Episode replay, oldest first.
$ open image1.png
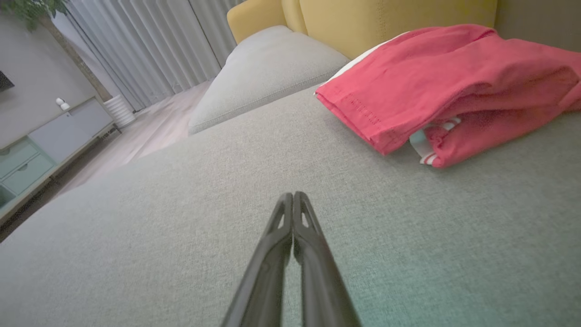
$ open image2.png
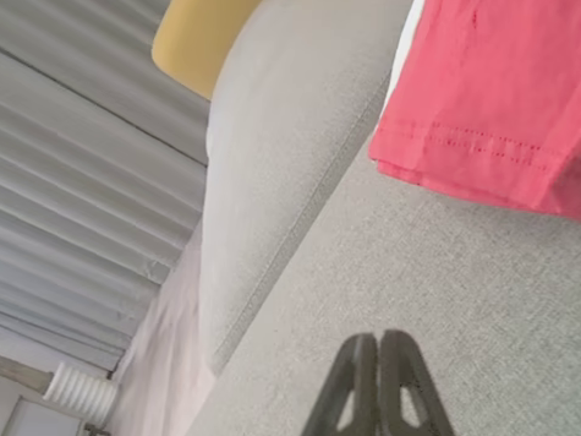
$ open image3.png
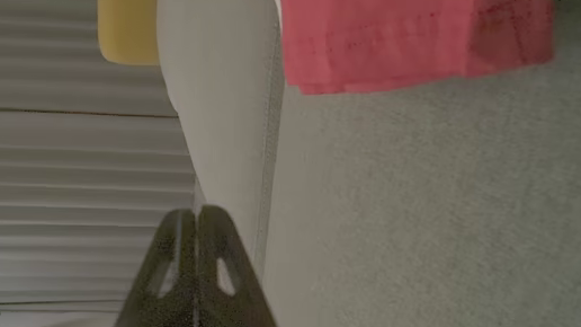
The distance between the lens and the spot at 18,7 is 134.7 inches.
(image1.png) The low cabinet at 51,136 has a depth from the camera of 76.9 inches.
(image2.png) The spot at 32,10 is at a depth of 143.4 inches.
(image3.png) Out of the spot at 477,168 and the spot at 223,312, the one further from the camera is the spot at 477,168.
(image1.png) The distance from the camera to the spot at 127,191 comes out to 13.4 inches.
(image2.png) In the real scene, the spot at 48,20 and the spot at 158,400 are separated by 88.9 inches, point to point.
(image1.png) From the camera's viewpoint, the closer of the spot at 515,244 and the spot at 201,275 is the spot at 515,244.
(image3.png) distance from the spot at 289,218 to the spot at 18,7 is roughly 144.6 inches
